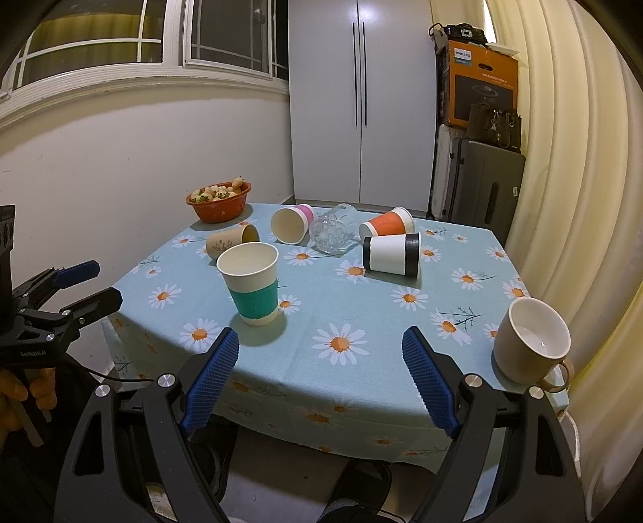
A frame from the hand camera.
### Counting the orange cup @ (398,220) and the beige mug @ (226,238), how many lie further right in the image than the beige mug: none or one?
one

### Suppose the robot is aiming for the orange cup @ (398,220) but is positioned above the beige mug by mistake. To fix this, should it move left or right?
right

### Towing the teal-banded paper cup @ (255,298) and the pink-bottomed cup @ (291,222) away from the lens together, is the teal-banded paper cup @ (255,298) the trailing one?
yes

